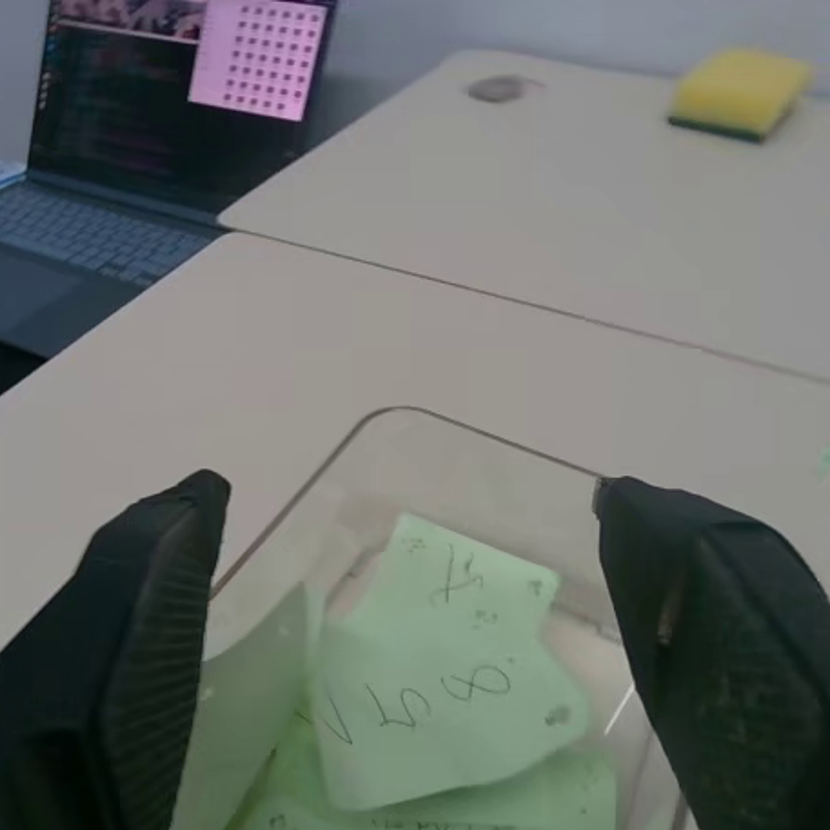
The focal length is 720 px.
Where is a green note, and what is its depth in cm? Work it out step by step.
Location: (438, 691)
Opposite edges: (313, 679), (537, 630)
Span in pixels = √((537 - 313)² + (679 - 630)²) = 229 px
Real span ≈ 6.5 cm
Distance = focal length × real span / span in pixels = 720 × 6.5 / 229 = 20.4 cm
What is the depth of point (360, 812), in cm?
16.9
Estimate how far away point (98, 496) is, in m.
0.26
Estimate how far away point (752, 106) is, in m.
0.51
